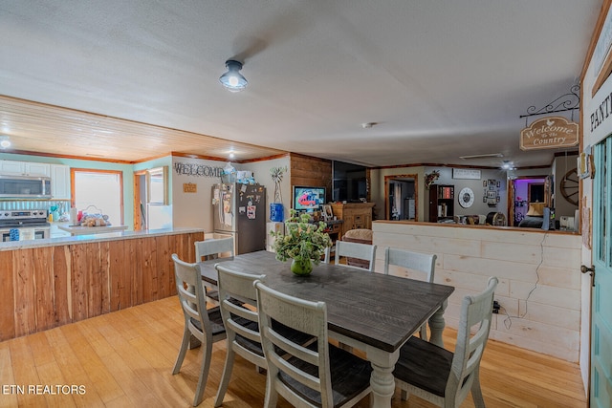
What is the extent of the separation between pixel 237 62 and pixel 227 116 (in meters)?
1.35

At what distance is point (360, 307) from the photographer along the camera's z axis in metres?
1.54

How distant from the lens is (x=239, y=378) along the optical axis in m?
2.09

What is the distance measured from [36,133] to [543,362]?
6.18m

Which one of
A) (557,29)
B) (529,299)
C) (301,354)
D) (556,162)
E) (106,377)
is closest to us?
(301,354)

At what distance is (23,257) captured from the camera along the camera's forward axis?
269cm

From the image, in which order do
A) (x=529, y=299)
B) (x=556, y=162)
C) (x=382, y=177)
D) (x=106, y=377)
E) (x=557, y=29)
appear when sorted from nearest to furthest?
(x=557, y=29), (x=106, y=377), (x=529, y=299), (x=556, y=162), (x=382, y=177)

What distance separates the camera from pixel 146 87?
2.33m

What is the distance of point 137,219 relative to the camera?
6.61 m

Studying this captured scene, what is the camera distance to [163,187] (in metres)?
5.55

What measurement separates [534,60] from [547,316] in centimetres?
202

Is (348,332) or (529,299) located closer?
(348,332)

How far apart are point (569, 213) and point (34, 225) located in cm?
985

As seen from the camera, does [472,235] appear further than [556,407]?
Yes

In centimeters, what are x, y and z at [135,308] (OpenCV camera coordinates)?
(-200, 122, 335)

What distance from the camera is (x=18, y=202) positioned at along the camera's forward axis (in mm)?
5199

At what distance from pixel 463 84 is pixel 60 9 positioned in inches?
103

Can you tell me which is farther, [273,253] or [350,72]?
[273,253]

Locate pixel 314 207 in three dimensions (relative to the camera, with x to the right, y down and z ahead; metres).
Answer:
(0.18, 0.08, 6.18)

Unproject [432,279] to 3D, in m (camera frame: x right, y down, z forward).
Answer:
(0.90, 0.54, 2.04)

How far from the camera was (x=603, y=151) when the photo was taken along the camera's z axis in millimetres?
1483

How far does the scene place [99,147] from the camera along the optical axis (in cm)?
492

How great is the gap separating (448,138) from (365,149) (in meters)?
1.43
